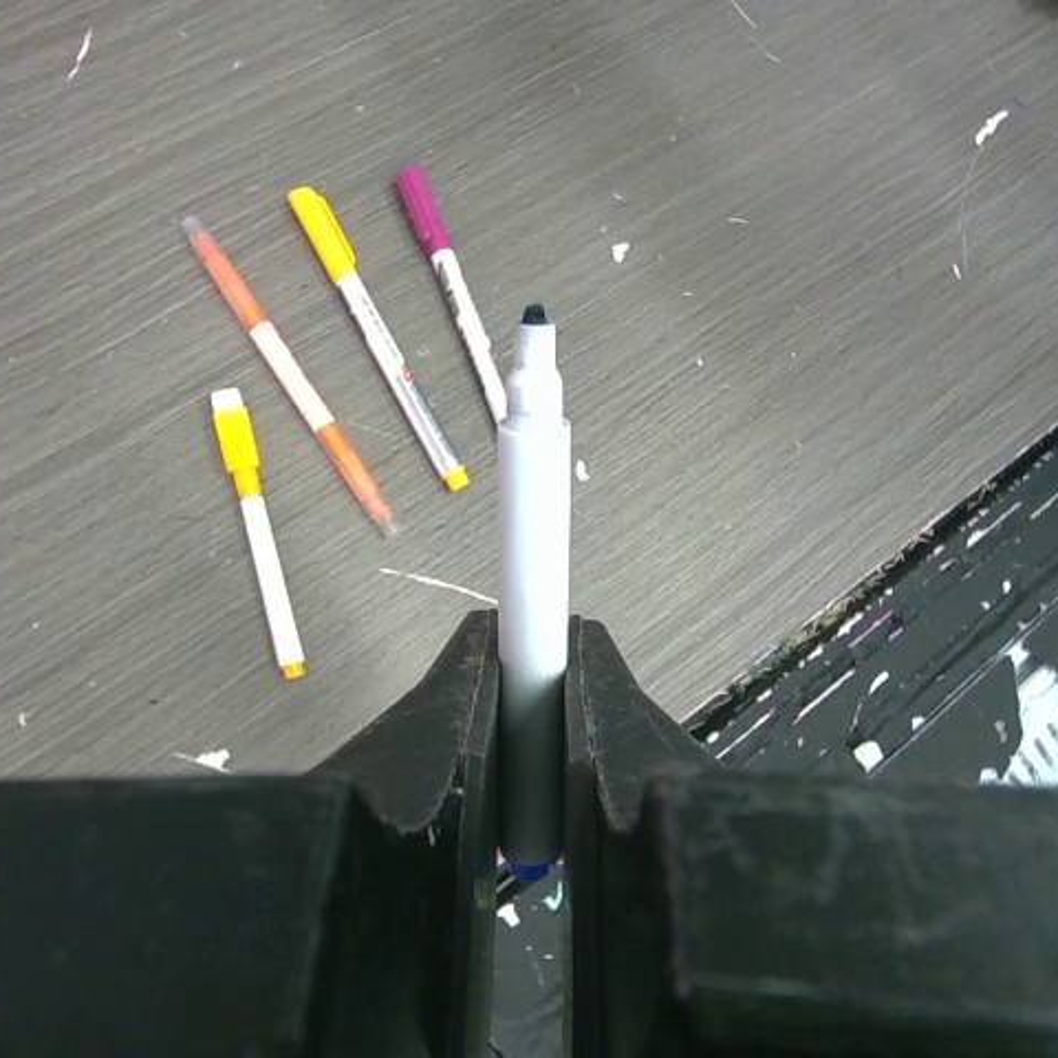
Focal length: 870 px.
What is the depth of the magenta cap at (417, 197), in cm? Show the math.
Physical size: about 3.8 cm
Endpoints: (405, 168), (439, 250)
Size in the image = sqrt((439 - 405)^2 + (250 - 168)^2) = 89 px
Depth = focal length * physical size / size in the image = 870 * 3.8 / 89 = 37.1 cm
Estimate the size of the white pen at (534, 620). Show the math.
Physical size: about 7.5 cm
Endpoints: (534, 305), (534, 876)
Size in the image = 876 - 305 = 571 px
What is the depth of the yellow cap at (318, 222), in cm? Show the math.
Physical size: about 4.2 cm
Endpoints: (299, 187), (348, 276)
Size in the image = sqrt((348 - 299)^2 + (276 - 187)^2) = 102 px
Depth = focal length * physical size / size in the image = 870 * 4.2 / 102 = 35.8 cm
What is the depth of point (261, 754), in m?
0.332
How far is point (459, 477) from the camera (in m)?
0.358
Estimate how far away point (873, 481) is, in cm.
41.5
